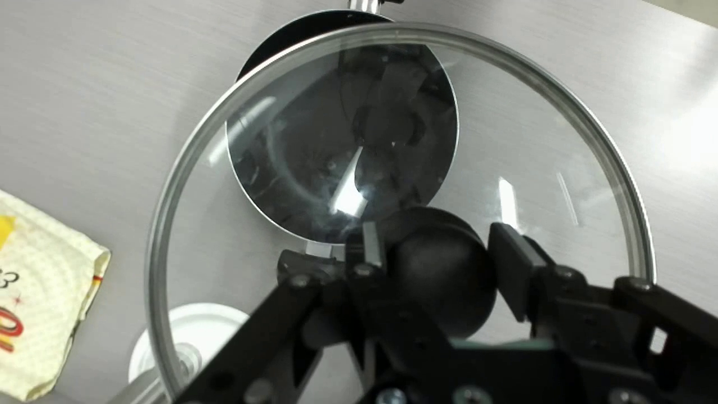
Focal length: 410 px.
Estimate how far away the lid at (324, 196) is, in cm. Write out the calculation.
Physical size ≈ 23.2 cm
Edge pixels: (149, 239), (604, 129)
Size in pixels = √((604 - 149)² + (239 - 129)²) = 468 px
Distance = focal length · physical size / size in pixels = 410 · 23.2 / 468 = 20.3 cm
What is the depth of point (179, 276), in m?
0.584
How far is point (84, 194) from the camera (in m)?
0.589
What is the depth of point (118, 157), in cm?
57.8
